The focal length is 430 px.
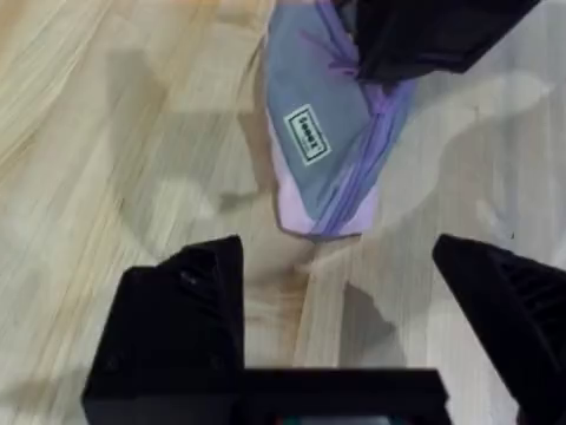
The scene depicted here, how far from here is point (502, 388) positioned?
1.023 feet

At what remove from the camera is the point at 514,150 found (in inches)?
15.89

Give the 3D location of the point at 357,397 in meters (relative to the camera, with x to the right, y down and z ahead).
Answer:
(0.017, 0.043, 0.102)

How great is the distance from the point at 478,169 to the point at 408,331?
0.527ft

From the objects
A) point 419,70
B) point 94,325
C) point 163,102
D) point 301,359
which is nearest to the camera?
point 419,70

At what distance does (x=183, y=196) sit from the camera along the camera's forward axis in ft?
1.037

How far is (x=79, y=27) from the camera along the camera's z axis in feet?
1.172

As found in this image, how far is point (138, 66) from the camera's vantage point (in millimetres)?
354

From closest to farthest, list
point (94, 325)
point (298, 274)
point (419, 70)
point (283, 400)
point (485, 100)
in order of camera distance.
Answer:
point (283, 400), point (419, 70), point (94, 325), point (298, 274), point (485, 100)

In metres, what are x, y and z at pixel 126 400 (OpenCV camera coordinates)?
(-0.038, 0.045, 0.100)

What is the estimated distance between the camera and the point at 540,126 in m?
0.422

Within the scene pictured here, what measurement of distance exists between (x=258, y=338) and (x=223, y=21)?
28.3 cm

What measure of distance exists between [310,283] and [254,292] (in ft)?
0.137

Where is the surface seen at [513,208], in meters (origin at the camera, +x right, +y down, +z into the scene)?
(0.190, -0.003, 0.377)

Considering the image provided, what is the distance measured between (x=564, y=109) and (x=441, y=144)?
14.4 centimetres

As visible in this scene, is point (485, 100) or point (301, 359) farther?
point (485, 100)

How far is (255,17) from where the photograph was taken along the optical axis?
40.3 centimetres

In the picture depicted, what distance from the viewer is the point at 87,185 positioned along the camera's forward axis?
303 mm

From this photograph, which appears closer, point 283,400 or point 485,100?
point 283,400

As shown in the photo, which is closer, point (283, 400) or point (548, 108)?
point (283, 400)

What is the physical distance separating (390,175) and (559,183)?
155 mm

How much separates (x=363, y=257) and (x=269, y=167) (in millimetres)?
101

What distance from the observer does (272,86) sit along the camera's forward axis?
322 mm
